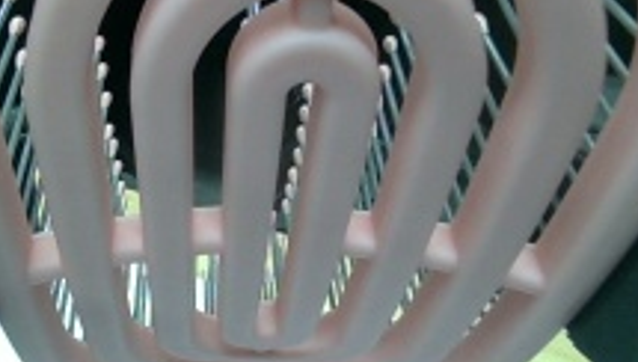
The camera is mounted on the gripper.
1. Quick one: depth of the spot at pixel (102,283)?
around 76 millimetres
2. Quick one: depth of the spot at pixel (34,256)?
around 76 millimetres
3. Quick one: depth of the spot at pixel (434,1)?
around 61 millimetres
4. Quick one: depth of the spot at pixel (72,161)?
around 66 millimetres
5. how far between the spot at pixel (72,161) and the spot at pixel (102,283)
around 18 millimetres
